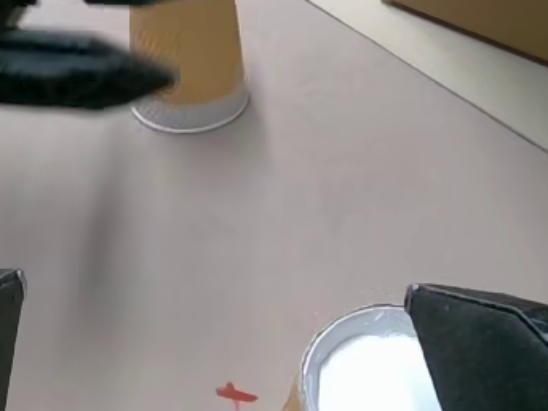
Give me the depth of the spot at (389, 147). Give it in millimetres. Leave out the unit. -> 361
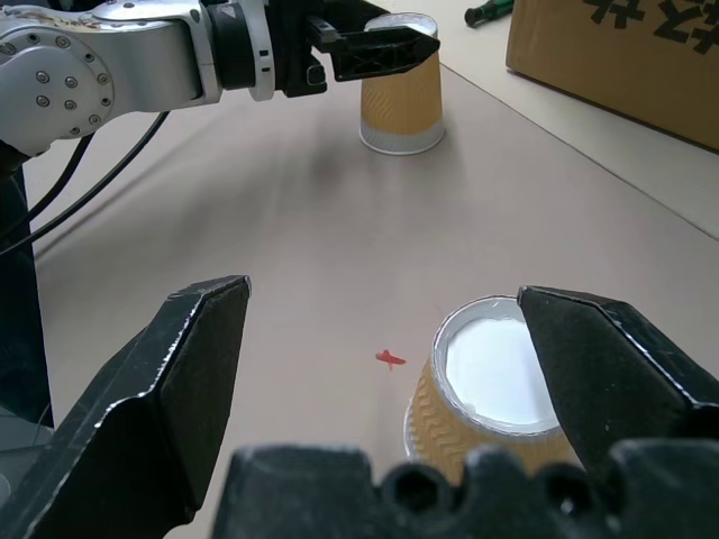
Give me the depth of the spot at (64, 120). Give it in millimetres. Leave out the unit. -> 234
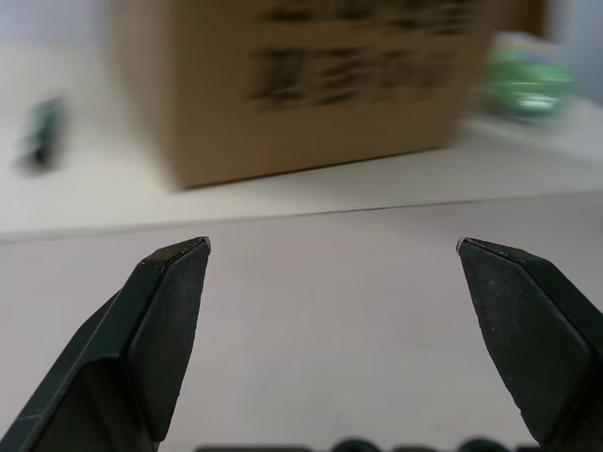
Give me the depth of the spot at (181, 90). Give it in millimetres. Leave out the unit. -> 243
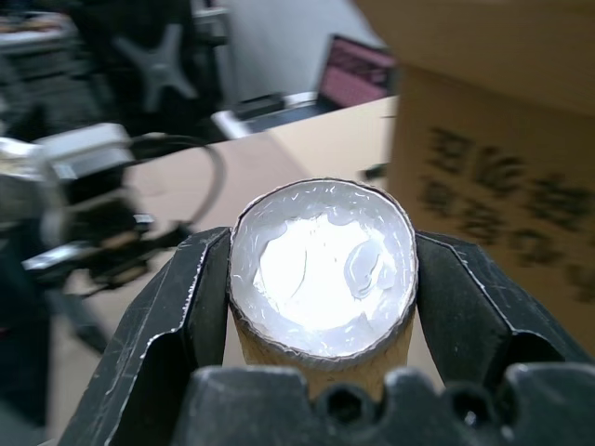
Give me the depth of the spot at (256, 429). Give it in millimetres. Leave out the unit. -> 49
